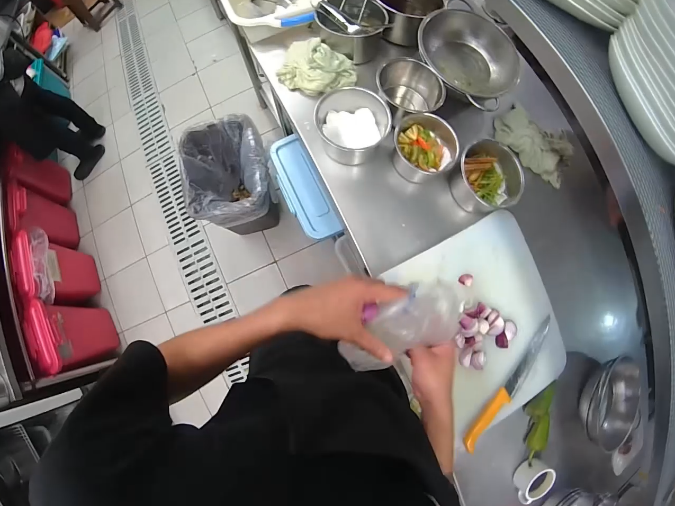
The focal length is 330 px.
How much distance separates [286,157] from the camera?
105.2 cm

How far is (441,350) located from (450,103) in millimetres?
593

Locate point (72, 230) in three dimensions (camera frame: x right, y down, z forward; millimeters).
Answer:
(-1452, -128, 1375)

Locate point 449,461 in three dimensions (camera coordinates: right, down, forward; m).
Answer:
(0.163, 0.284, 0.366)

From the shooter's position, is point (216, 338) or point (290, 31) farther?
point (290, 31)

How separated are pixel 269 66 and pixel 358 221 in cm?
42.0

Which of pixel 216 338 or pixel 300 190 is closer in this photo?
pixel 216 338

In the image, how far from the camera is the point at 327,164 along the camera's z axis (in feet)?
2.13

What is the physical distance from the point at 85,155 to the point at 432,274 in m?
1.96

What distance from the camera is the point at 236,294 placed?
4.730 feet

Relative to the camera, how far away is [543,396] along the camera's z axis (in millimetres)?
570

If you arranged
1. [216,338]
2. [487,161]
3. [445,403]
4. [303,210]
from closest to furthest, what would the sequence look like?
[216,338] < [445,403] < [487,161] < [303,210]

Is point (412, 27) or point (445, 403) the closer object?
point (445, 403)

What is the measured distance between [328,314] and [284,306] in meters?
0.05

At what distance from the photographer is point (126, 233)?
1469 millimetres

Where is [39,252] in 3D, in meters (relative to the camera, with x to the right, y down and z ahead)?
(-1.189, 0.000, 0.912)

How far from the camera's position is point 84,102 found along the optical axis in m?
1.56

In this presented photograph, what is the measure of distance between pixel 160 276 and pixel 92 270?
431 millimetres

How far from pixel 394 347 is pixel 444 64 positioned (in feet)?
2.09

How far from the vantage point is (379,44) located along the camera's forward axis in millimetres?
651

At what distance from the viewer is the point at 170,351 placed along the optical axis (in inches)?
12.32

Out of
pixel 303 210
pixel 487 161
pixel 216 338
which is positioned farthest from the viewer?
pixel 303 210

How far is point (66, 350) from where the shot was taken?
0.93 meters
